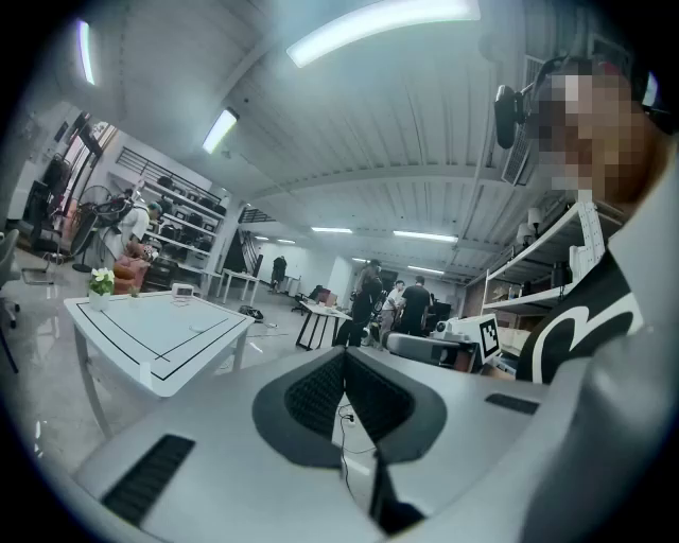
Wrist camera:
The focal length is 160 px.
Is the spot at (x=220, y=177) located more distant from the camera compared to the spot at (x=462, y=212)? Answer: Yes.
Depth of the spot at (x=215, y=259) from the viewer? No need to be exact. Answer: 3.2 m.
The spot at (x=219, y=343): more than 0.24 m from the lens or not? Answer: Yes.
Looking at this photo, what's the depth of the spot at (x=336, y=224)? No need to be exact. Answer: 4.5 m.
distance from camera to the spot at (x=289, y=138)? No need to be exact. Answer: 1.8 m.
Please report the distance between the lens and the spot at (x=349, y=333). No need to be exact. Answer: 2.5 m.
